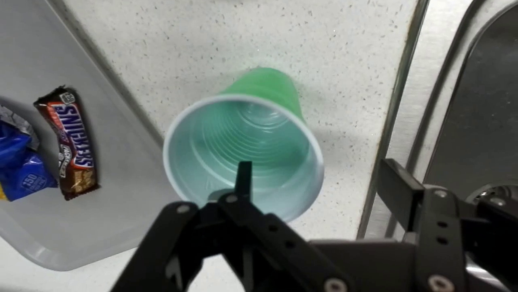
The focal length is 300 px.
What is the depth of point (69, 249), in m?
0.420
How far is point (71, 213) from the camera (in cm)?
38.3
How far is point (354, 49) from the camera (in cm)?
24.1
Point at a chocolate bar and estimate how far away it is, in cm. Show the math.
Position in the image: (75, 143)
Opposite edges: (52, 91), (84, 193)
Span in pixels = √((84 − 52)² + (193 − 91)²) = 107 px
Real span ≈ 11.6 cm
Depth = focal length × real span ÷ span in pixels = 300 × 11.6 ÷ 107 = 32.5 cm
